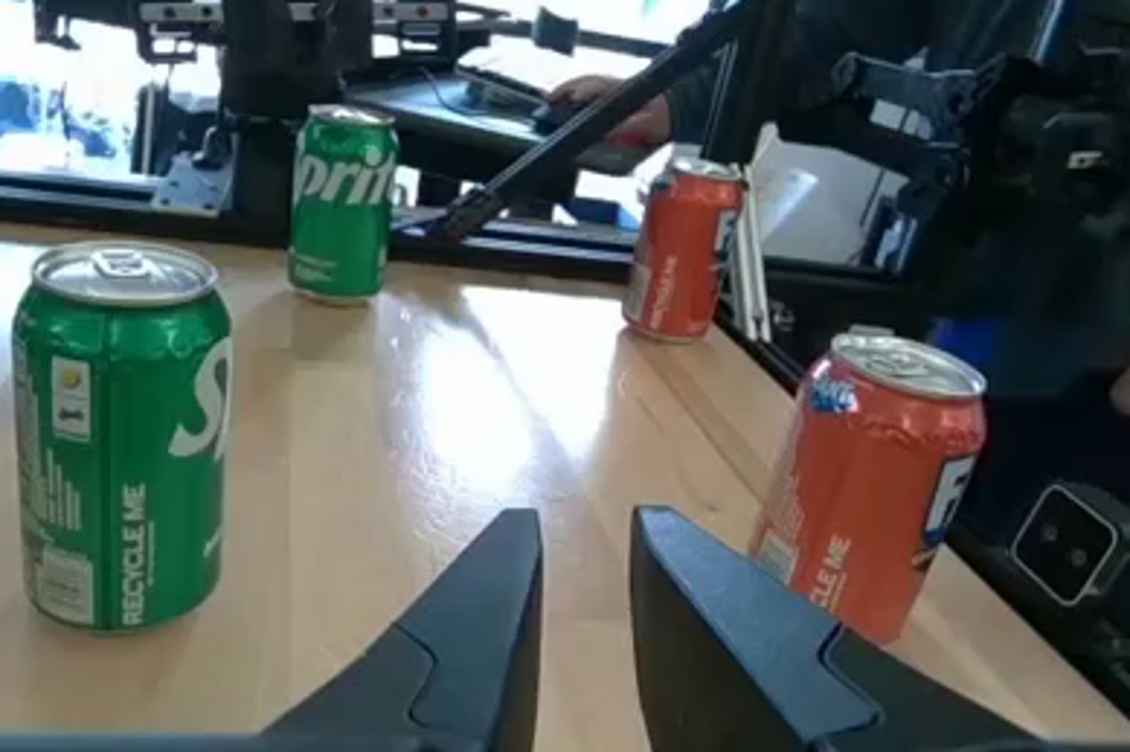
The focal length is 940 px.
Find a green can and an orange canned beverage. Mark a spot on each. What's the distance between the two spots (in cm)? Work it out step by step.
Green can: pixel (123, 317), depth ≈ 26.7 cm
Orange canned beverage: pixel (884, 439), depth ≈ 31.9 cm
Gap in the image plane ≈ 24.2 cm
Depth gap = 31.9 - 26.7 = 5.2 cm
Total distance = √(gap in the image plane² + depth gap²) = √(24.2² + 5.2²) = 24.8 cm
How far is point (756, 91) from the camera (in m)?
0.738
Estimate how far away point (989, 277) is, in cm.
85.6
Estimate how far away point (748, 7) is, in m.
0.713
